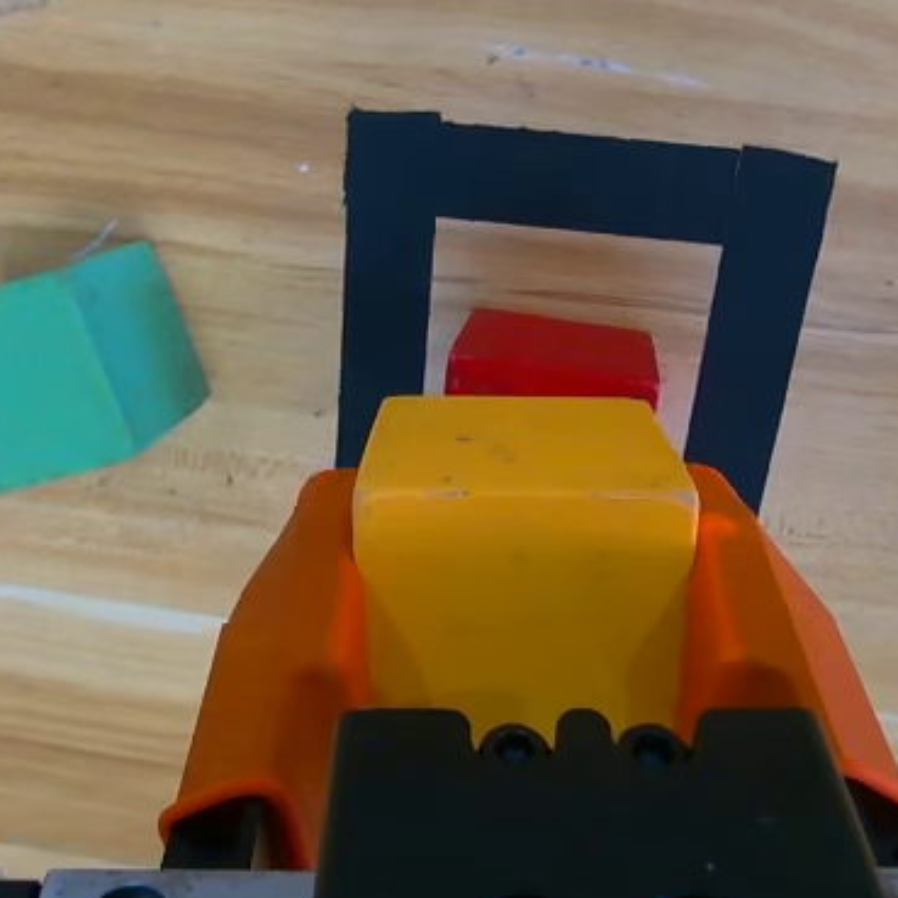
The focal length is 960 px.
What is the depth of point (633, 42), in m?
0.192
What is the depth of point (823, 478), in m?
0.219
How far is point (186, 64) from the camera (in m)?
0.203
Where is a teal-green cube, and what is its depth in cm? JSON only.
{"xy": [54, 373], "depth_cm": 18.7}
